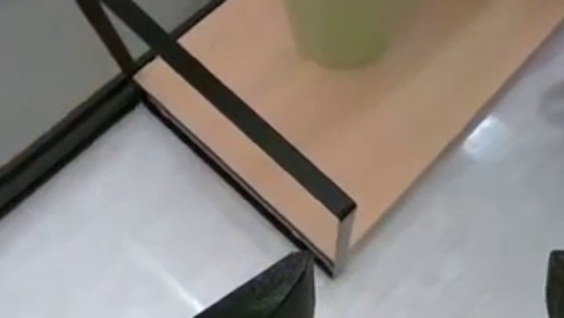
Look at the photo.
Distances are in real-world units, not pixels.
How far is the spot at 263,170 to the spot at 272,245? 6.2 cm.
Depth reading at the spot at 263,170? 40.3 cm.
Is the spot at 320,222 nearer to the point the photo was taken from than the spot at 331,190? No.
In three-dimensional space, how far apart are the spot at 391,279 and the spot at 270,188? 11.3 cm.
